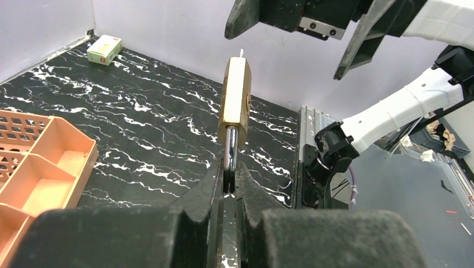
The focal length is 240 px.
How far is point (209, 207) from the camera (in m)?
0.076
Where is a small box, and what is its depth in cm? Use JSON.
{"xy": [105, 49], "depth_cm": 68.3}
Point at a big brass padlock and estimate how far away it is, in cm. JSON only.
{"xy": [235, 97], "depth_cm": 12.5}
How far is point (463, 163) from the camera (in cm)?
231.1
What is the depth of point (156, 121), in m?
0.588
